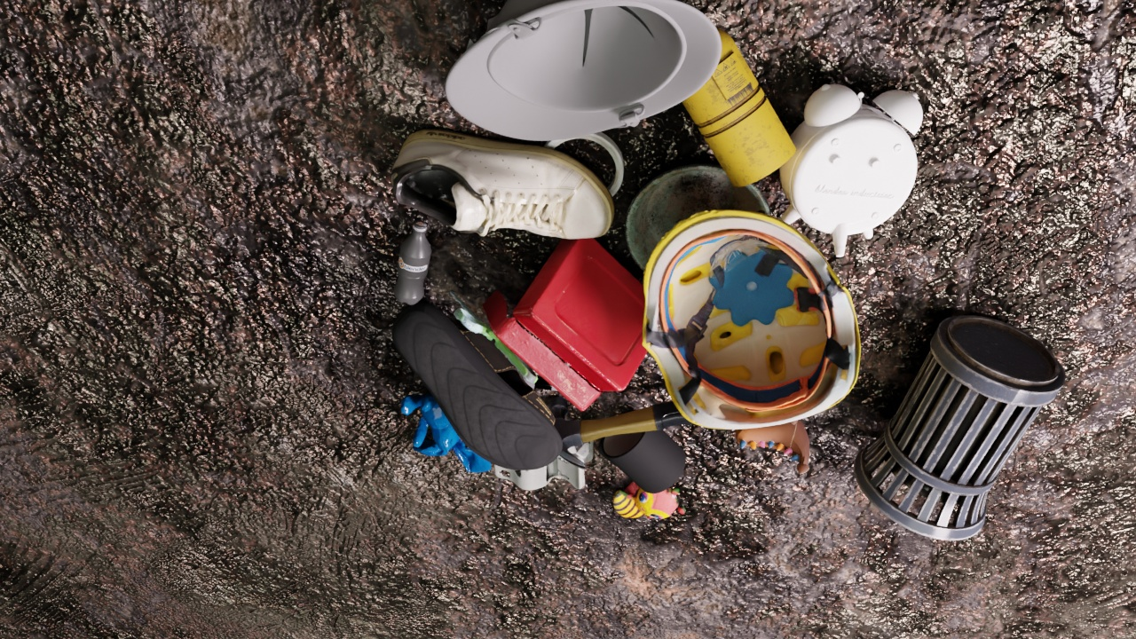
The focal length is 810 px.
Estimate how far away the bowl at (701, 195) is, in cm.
89.6
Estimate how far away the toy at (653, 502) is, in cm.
118.3
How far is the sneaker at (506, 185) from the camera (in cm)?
85.0
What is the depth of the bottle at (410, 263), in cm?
96.1
